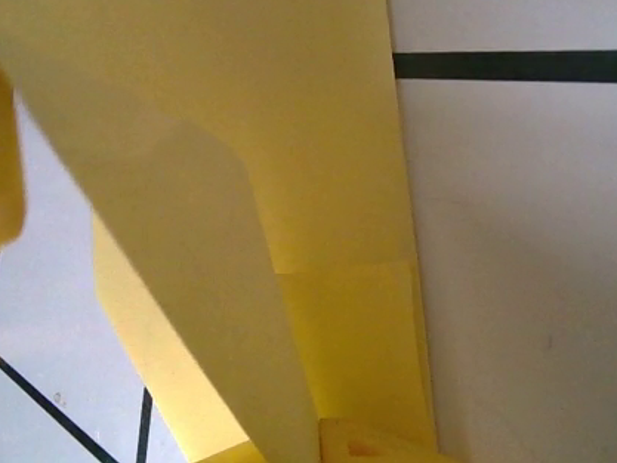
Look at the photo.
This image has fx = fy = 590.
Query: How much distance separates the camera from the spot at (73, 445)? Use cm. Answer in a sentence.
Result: I'd say 16.3 cm.
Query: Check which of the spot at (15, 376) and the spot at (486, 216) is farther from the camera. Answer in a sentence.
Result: The spot at (15, 376) is further away.
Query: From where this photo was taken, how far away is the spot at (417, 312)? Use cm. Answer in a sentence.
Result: I'd estimate 8.9 cm.
